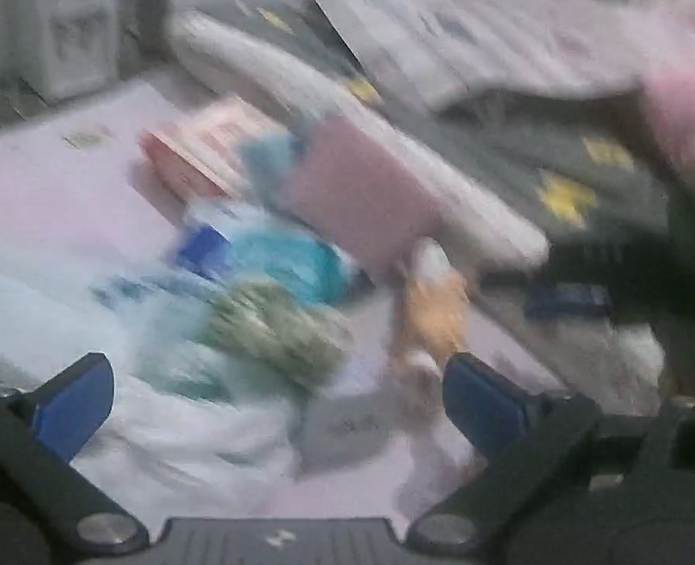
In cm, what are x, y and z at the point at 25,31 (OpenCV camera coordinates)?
(-94.9, -73.3, 140.6)

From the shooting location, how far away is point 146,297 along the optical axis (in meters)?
0.315

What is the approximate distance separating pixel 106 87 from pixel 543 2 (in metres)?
1.317

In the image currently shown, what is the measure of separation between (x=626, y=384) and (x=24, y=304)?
0.397 metres

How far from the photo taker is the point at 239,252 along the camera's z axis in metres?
0.406

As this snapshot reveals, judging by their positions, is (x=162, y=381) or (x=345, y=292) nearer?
(x=162, y=381)

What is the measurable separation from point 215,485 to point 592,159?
22.51 inches

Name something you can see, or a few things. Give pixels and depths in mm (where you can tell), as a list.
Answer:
- water dispenser (62,8)
- white plastic bag (149,380): 269 mm
- striped towel (273,331): 307 mm
- red box (203,156): 470 mm

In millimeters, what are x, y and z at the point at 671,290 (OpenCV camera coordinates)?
(169, 8, 268)

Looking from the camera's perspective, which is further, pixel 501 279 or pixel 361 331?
pixel 361 331

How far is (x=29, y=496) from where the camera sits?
0.211ft

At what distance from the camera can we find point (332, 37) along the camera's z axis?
0.712 metres

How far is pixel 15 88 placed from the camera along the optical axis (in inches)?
59.73

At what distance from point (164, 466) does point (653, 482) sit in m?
0.209

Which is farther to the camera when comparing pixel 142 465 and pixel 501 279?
pixel 501 279

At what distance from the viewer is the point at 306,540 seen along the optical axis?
64mm

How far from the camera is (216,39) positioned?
0.602 metres

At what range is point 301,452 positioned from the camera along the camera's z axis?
323mm
